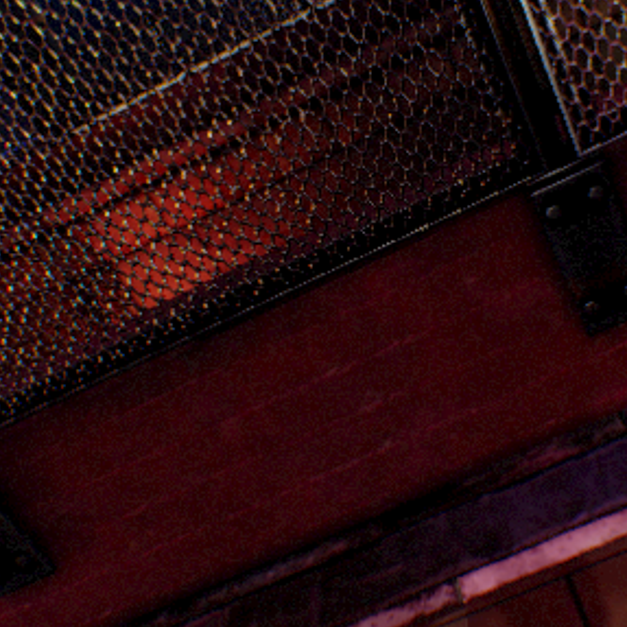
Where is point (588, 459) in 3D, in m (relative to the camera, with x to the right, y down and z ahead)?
(0.96, 0.50, 2.39)

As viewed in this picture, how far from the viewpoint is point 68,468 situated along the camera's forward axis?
8.59 ft

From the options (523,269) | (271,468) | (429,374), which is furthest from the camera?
(271,468)

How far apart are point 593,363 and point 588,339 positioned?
0.34 ft

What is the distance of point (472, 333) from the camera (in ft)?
7.68

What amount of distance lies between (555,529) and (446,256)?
37.8 inches

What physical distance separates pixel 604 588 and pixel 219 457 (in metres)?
1.33

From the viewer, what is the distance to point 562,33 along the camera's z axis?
37.9ft

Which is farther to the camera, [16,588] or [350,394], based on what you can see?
[16,588]

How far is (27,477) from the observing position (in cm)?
264

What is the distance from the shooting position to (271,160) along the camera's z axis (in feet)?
41.9

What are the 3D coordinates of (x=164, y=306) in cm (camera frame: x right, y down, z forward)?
(-55, -4, 278)

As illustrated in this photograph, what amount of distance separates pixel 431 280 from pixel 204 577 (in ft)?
4.92

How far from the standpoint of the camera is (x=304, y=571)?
2.67 m

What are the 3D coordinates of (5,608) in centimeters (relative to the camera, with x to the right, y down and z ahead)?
(-115, 111, 293)

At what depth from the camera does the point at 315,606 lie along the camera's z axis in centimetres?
255

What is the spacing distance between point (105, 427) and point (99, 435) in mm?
44

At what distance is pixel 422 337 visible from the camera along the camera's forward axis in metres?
2.35

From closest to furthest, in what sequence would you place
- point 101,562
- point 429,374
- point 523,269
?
point 523,269, point 429,374, point 101,562

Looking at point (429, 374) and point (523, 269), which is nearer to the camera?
point (523, 269)

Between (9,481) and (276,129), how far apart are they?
10.6 m

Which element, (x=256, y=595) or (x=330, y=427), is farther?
(x=256, y=595)

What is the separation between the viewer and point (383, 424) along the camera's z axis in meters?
2.52
